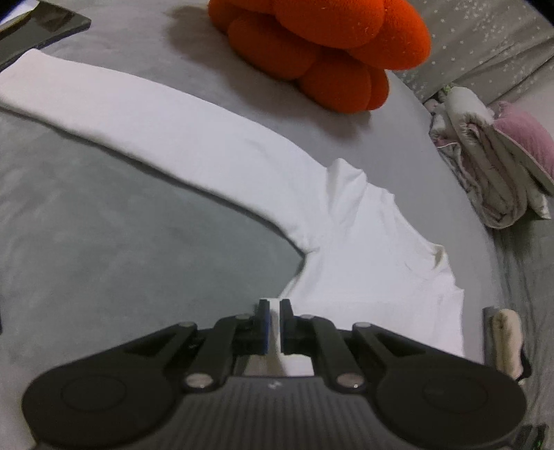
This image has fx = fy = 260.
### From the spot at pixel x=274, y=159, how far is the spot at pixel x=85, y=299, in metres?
0.186 m

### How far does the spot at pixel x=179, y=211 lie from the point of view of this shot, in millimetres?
163 mm

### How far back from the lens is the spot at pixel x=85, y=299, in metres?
0.113 m

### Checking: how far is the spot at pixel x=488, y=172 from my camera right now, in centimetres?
64.3 cm

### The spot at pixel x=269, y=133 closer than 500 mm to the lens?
yes

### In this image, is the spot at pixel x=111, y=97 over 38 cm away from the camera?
no

